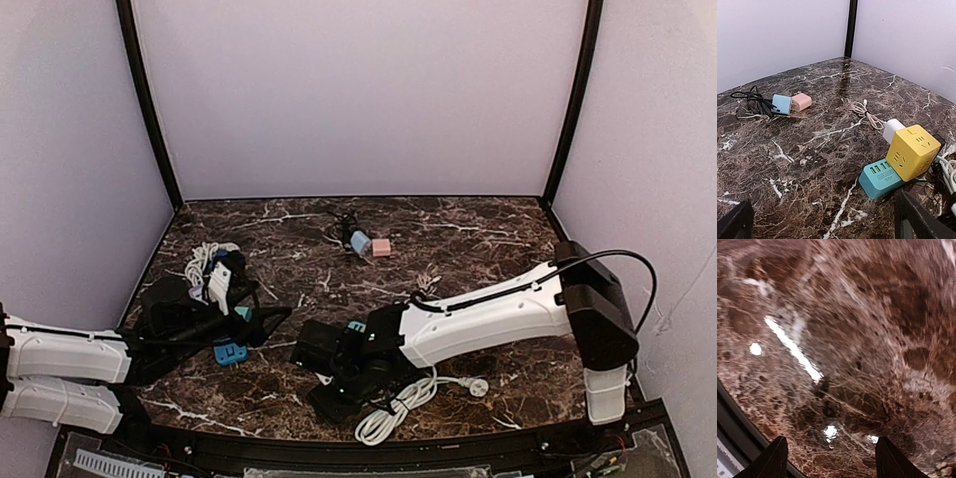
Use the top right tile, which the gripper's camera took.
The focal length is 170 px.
left or right from the jaws to the pink charger seen at (x=802, y=101):
left
the yellow cube socket seen at (x=912, y=152) left/right of gripper:
right
the light blue charger seen at (x=782, y=104) offset from gripper (L/R):
0.07 m to the left
axial distance tip to the teal USB block seen at (x=881, y=178):
0.12 m
the light blue charger seen at (x=782, y=104) depth along approach from the fingertips:
0.30 m
forward reach from the gripper tips to the yellow cube socket seen at (x=912, y=152):
0.11 m
